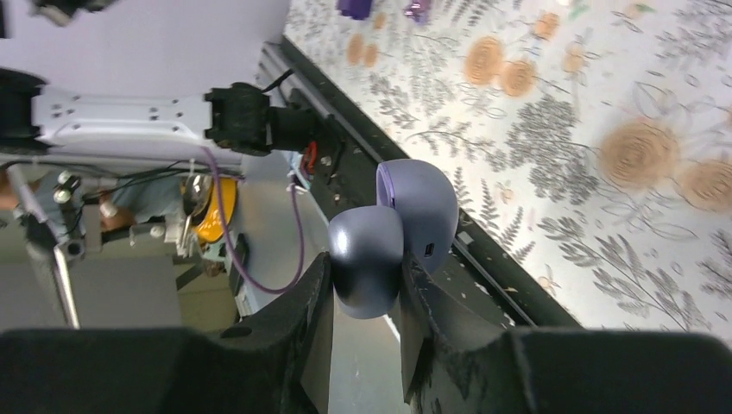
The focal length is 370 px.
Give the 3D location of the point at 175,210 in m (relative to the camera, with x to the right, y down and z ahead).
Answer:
(-0.619, -0.001, 1.185)

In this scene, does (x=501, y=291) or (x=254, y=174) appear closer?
(x=501, y=291)

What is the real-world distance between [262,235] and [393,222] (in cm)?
68.6

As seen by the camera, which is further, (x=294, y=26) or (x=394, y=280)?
(x=294, y=26)

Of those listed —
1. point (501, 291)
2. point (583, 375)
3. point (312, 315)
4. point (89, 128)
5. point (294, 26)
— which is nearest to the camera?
point (583, 375)

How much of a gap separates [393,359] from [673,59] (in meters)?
0.357

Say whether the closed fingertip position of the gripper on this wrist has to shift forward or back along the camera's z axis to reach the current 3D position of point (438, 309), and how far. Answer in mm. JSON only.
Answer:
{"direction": "back", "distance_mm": 64}

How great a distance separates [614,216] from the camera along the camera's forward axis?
23.6 cm

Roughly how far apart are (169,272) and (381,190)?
2.694 metres

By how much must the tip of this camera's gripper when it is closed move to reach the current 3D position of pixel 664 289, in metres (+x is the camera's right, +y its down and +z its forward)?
(0.172, 0.027, 0.065)

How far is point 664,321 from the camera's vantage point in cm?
21.5

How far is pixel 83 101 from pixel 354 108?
0.323 meters

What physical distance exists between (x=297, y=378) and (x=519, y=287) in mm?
268

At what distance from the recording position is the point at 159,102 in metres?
0.455

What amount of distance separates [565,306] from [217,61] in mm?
750

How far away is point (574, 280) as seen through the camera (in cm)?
25.7

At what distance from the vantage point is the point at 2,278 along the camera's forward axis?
6.678 feet

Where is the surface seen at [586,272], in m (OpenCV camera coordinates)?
(0.146, 0.041, 0.249)

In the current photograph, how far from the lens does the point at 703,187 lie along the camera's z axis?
200mm

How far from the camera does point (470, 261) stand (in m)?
0.338

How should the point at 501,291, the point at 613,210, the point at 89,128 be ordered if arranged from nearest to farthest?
the point at 613,210
the point at 501,291
the point at 89,128

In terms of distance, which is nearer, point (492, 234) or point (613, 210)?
point (613, 210)

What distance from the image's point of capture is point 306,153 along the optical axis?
0.567 meters

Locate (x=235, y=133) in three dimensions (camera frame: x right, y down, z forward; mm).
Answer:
(-171, -100, 475)

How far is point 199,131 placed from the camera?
0.464m

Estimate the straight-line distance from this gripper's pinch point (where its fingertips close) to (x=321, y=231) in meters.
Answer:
0.410

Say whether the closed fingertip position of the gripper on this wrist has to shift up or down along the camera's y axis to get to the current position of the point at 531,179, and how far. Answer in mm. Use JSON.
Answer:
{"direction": "up", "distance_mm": 42}
